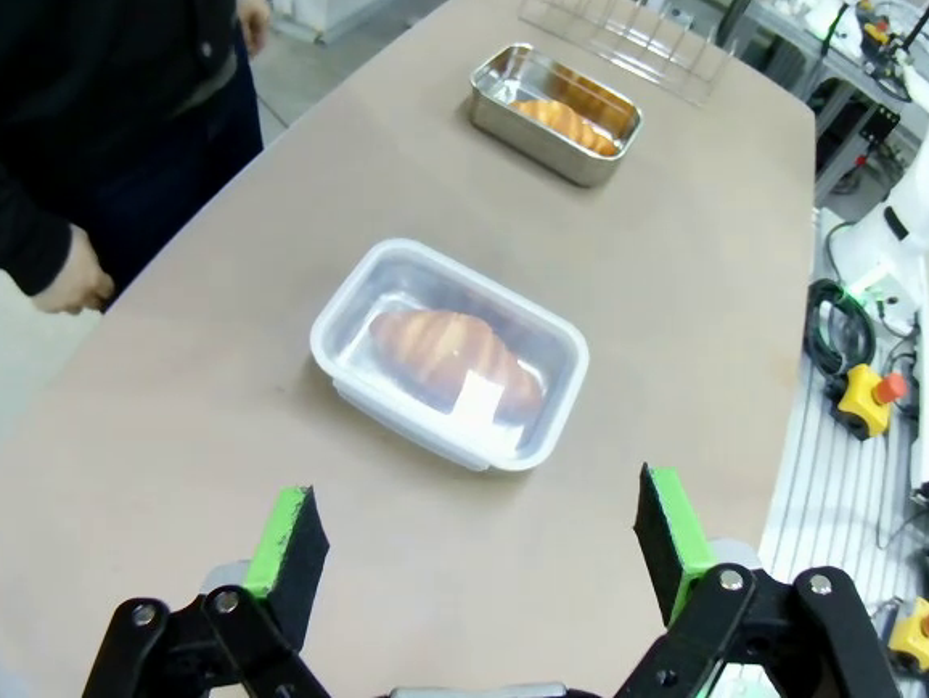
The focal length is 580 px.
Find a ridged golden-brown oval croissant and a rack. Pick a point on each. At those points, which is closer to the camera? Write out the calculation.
Ridged golden-brown oval croissant: at (436, 344), depth: about 44.2 cm
Rack: at (574, 7), depth: about 82.6 cm
Comparison: 44.2 < 82.6
Answer: ridged golden-brown oval croissant
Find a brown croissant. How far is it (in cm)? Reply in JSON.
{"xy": [553, 114], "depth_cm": 61.7}
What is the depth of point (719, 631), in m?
0.080
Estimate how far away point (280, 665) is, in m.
0.078
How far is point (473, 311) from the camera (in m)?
0.475
